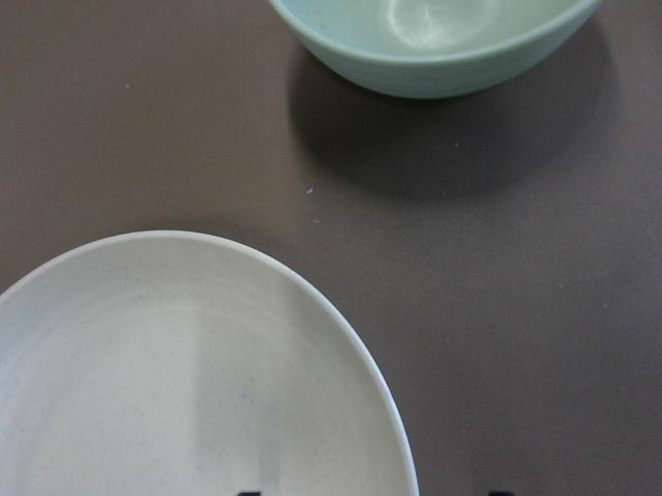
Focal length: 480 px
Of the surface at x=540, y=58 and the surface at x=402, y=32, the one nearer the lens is the surface at x=540, y=58.
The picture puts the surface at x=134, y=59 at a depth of 25cm.
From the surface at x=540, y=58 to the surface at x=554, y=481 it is 14cm.
